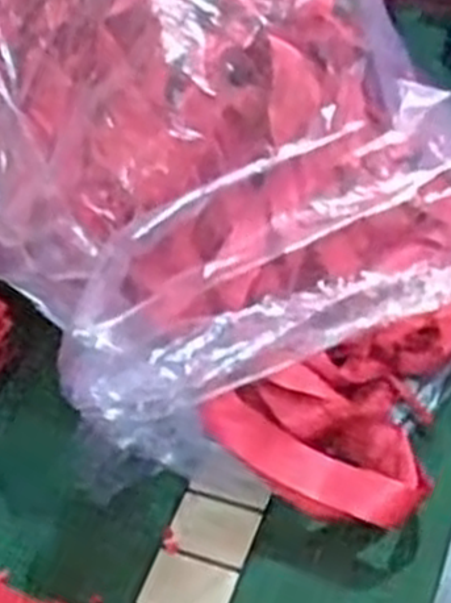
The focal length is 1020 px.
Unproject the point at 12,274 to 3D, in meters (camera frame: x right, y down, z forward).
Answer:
(-0.100, -0.012, 0.477)

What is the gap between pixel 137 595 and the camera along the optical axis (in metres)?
0.456

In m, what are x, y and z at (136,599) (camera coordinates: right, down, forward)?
(-0.040, 0.135, 0.454)

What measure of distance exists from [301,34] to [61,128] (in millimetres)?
123

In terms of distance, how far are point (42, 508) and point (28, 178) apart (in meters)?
0.157

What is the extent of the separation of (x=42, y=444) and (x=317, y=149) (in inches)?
7.71

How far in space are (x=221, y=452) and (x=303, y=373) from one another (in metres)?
0.051

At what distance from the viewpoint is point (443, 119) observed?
513 millimetres

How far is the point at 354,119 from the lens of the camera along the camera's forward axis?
19.29 inches

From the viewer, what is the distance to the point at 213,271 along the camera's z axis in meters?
0.425

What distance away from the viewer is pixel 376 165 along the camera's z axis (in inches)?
19.46

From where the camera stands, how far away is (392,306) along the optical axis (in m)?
0.450

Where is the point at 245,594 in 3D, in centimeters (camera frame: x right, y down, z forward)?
(0.9, 13.1, 44.9)

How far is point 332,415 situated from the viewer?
1.509 feet

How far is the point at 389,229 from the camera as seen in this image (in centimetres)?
49.9

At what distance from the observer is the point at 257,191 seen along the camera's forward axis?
0.458 m
